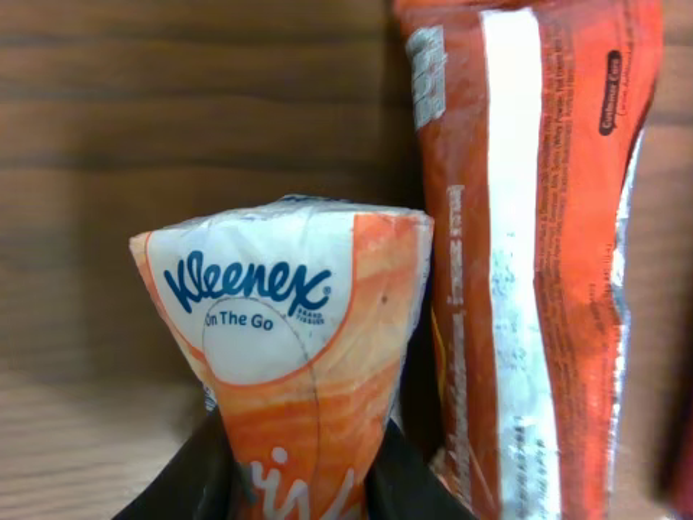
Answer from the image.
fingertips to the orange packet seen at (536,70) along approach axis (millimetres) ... 16
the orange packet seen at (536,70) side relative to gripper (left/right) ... right
